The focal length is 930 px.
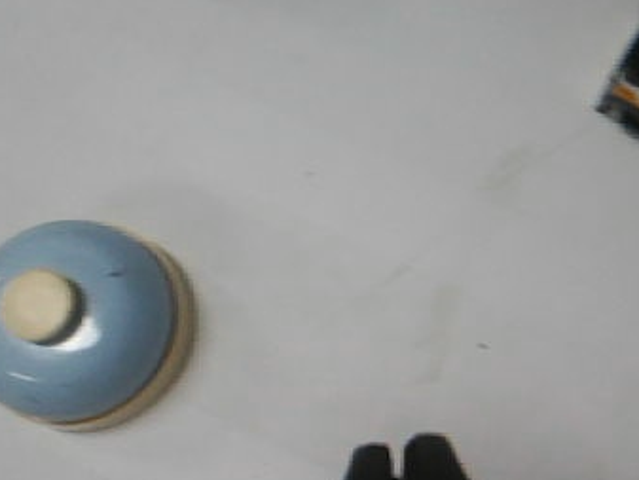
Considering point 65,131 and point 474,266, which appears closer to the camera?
point 474,266

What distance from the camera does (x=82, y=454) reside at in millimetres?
288

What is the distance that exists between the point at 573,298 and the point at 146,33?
16.5 centimetres

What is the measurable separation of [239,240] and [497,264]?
0.269ft

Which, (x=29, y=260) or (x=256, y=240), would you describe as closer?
(x=29, y=260)

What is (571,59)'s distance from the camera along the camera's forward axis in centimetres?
30.4

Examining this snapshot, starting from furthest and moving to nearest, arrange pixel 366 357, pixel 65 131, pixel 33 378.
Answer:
pixel 65 131, pixel 366 357, pixel 33 378

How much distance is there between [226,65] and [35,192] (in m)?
0.074

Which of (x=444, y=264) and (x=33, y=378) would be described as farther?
(x=444, y=264)

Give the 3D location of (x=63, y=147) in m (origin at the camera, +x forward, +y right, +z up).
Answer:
(0.312, -0.082, 0.030)

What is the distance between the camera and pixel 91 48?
12.55 inches

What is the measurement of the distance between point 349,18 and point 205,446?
0.480ft

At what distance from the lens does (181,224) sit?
0.302 meters

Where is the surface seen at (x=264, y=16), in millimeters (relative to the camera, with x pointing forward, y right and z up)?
(316, -18, 75)

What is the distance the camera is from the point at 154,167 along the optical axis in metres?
0.307

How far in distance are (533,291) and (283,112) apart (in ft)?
0.326

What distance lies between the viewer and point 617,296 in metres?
0.285

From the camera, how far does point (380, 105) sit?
306 millimetres

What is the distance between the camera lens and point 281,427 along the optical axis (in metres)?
0.284

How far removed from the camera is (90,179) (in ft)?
1.011

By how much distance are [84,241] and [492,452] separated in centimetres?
13.4

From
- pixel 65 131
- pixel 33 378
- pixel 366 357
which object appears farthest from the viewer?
pixel 65 131

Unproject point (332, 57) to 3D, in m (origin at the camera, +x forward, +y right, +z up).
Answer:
(0.311, 0.005, 0.060)
